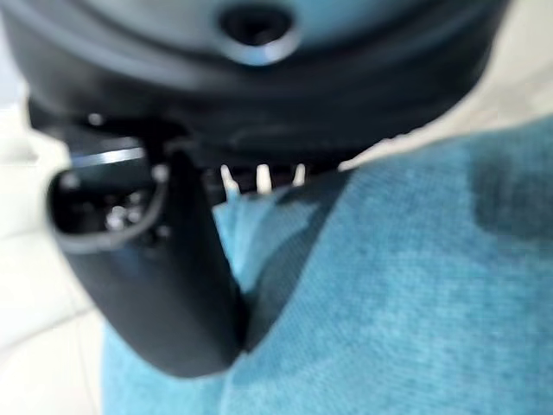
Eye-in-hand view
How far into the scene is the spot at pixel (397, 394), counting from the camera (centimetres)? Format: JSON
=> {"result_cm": 8.4}
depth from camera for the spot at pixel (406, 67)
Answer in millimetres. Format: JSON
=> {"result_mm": 45}
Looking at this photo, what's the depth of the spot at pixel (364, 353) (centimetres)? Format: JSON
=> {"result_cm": 9.1}
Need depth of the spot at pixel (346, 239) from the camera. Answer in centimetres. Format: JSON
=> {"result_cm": 9.2}
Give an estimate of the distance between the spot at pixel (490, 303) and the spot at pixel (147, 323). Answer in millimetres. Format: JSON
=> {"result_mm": 91}
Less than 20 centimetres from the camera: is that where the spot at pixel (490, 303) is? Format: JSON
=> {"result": true}
